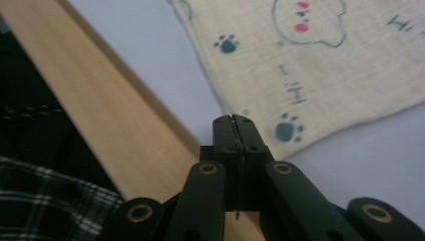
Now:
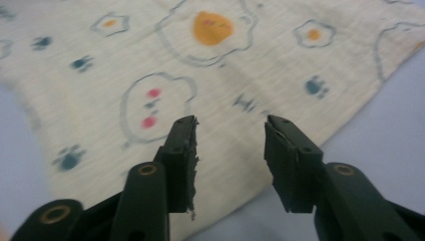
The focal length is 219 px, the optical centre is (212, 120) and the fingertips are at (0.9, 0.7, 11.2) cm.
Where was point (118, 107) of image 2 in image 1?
[269, 12]
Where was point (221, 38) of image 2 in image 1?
out of view
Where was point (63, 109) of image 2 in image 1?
[214, 6]
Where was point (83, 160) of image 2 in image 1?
[240, 48]
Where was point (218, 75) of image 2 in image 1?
out of view
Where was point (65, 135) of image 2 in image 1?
[219, 26]
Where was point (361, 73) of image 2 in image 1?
out of view
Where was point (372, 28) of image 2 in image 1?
out of view
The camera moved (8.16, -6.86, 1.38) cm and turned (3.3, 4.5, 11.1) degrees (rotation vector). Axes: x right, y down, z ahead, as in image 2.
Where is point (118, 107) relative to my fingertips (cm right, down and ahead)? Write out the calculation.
Same point in image 1: (269, 12)
Lens distortion: small
Corrected for the turn = (269, 12) rotated by (-3.3, -4.5, -11.1) degrees = (230, 22)
Disparity in x = 230 - 118 = 112 px
Pixels from centre = 230 - 212 = 18 px
Depth = (focal length * move right - pixels from centre * move ahead) / disparity = (219 * 8.16 - 18 * 1.38) / 112 = (1787.04 - 24.84) / 112 = 1762.2 / 112 = 15.7 cm
Right of the camera = (x - centre x) * depth / focal length = (118 - 212) * 15.7 / 219 = -6.7 cm
Down from the camera = (y - centre y) * depth / focal length = (107 - 120) * 15.7 / 219 = -0.9 cm
Offset = (right, down, depth) - fingertips = (-6.7, -0.9, 15.7) - (0.9, 0.7, 11.2) = (-7.6, -1.6, 4.5) cm
Between the fingers? no
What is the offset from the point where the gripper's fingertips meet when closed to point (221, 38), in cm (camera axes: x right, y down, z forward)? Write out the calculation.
Same point in image 1: out of view, so can't triangulate
Estimated depth: about 17.7 cm
Right of the camera = (x - centre x) * depth / focal length = (221 - 212) * 17.7 / 219 = 0.7 cm
Down from the camera = (y - centre y) * depth / focal length = (38 - 120) * 17.7 / 219 = -6.6 cm
Offset = (right, down, depth) - fingertips = (0.7, -6.6, 17.7) - (0.9, 0.7, 11.2) = (-0.2, -7.3, 6.5) cm
Between the fingers? no
